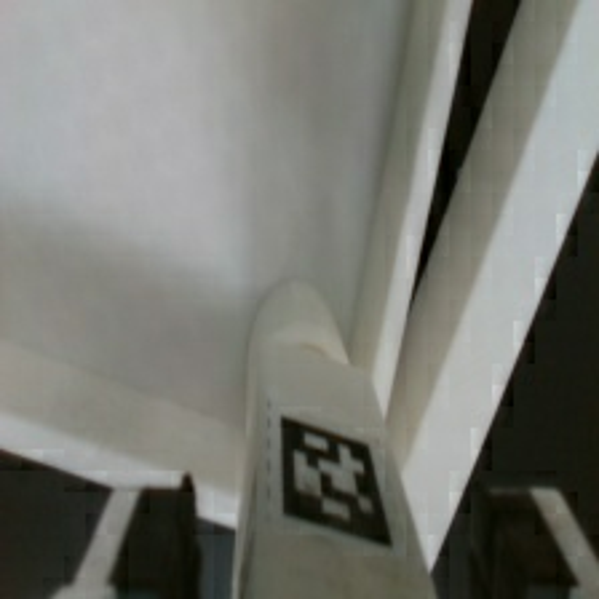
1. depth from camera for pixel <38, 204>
13.5 cm
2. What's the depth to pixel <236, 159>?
13.9 cm
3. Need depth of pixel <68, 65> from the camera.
13.0 cm
